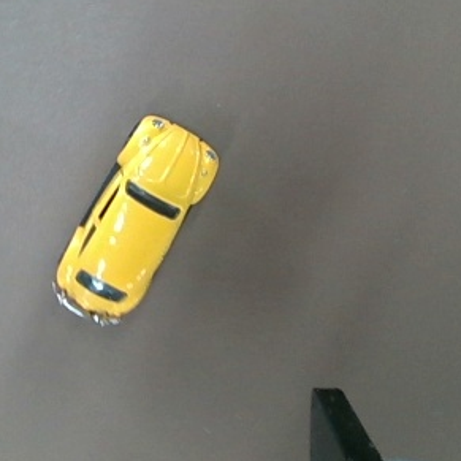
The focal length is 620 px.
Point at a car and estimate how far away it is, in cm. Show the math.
Location: (135, 217)
Edges: (79, 312), (188, 131)
Size in the image = √((188 - 79)² + (312 - 131)²) = 211 px
Actual size ≈ 10.9 cm
Distance = focal length × actual size / size in the image = 620 × 10.9 / 211 = 32.0 cm
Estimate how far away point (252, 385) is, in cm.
33.9
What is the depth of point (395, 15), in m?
0.325
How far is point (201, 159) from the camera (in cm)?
30.8
